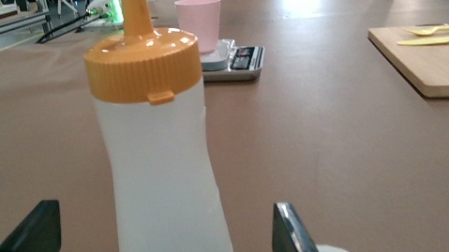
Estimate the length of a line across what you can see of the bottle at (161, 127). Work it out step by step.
True size ≈ 4.3 cm
Opposite edges: (103, 137), (205, 120)
Apparent size = √((205 − 103)² + (137 − 120)²) = 103 px
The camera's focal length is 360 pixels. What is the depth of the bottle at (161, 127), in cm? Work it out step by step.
Depth = focal length × true size ÷ apparent size = 360 × 4.3 ÷ 103 = 15.0 cm
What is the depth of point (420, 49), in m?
0.568
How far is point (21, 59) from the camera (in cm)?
88.6
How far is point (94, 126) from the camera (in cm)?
47.0
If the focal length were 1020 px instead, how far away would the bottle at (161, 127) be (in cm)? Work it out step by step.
Depth = focal length × true size ÷ apparent size = 1020 × 4.3 ÷ 103 = 42.6 cm
